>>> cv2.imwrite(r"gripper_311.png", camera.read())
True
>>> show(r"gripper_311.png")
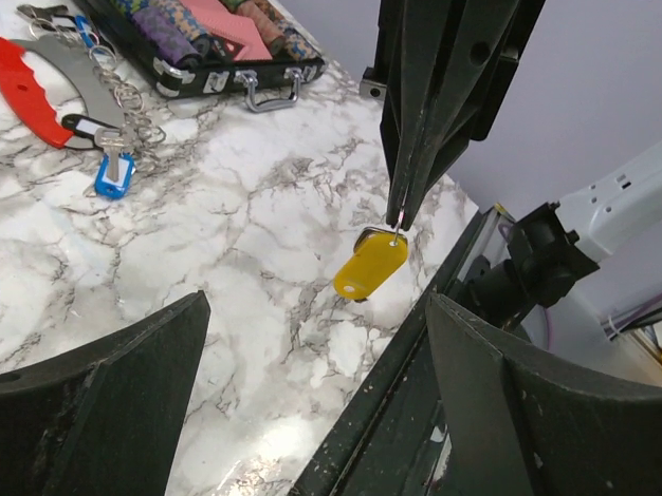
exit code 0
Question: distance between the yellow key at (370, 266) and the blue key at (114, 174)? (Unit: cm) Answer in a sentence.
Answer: The distance is about 23.2 cm.

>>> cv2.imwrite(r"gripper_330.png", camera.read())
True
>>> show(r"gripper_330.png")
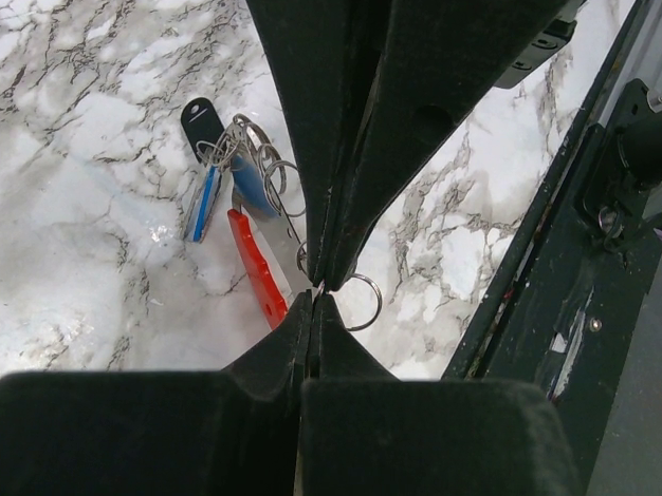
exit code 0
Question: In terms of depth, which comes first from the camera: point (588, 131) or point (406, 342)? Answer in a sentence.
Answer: It looks like point (406, 342) is nearer.

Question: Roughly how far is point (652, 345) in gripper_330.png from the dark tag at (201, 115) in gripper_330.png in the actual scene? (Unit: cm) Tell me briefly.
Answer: About 42.3 cm apart.

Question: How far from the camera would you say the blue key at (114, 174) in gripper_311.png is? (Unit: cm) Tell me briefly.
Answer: 32.2 cm or so.

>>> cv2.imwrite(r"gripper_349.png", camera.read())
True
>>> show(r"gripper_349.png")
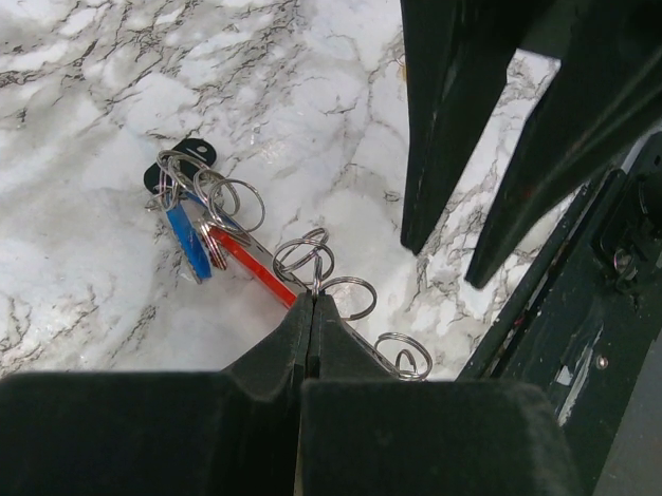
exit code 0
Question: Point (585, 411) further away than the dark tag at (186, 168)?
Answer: yes

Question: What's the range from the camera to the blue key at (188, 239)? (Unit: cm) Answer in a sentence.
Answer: It's 21.2 cm away.

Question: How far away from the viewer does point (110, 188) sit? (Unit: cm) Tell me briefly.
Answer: Approximately 21.8 cm.

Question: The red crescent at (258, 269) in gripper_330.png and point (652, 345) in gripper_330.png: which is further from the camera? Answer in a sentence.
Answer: It would be point (652, 345) in gripper_330.png.

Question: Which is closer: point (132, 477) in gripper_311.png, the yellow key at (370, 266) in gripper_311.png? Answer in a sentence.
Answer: The closer one is point (132, 477) in gripper_311.png.

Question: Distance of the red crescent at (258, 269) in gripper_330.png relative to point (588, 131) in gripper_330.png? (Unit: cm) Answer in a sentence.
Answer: It comes to 36.5 cm.

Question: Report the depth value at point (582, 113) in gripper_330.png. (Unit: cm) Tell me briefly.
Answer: Estimated at 40.2 cm.

